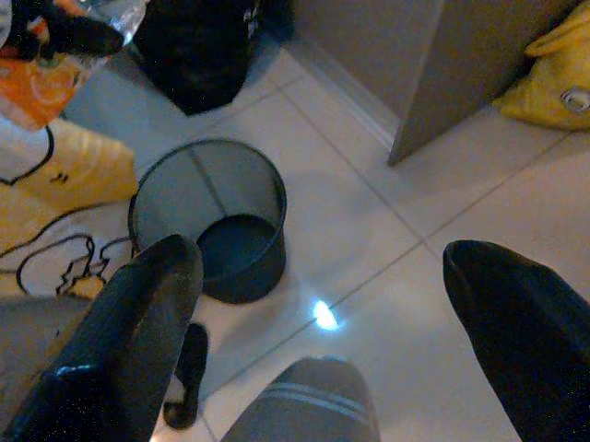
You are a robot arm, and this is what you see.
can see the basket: yes
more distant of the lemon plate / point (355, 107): no lemon plate in this image
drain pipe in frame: no
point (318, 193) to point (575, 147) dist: 62 centimeters
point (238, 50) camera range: 92 centimeters
